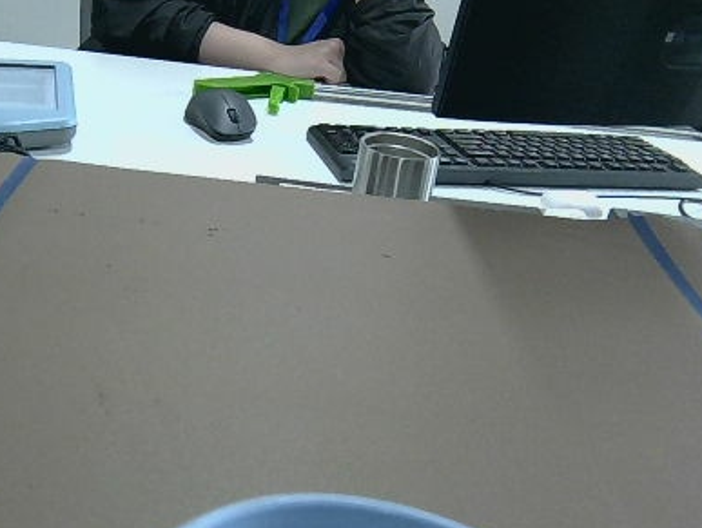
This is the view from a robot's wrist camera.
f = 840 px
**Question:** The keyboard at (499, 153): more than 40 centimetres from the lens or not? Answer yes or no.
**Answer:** yes

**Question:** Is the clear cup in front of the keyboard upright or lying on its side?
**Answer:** The clear cup is standing upright.

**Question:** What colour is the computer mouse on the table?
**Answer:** Black or dark grey

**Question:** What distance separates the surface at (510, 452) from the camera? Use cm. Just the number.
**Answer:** 34.3

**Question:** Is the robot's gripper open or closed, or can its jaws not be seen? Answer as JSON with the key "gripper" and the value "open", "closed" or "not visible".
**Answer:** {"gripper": "not visible"}

